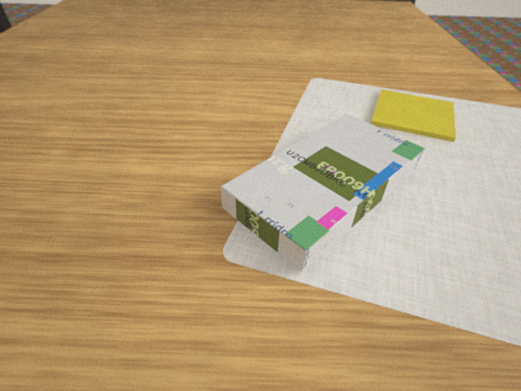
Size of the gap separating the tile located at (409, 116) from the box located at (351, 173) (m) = 0.039
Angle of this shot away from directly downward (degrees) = 47
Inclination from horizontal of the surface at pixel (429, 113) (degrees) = 0
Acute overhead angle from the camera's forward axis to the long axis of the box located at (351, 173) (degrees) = 45
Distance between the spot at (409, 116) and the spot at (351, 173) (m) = 0.165
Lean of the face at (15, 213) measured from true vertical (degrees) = 90
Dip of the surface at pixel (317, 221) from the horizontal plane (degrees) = 0
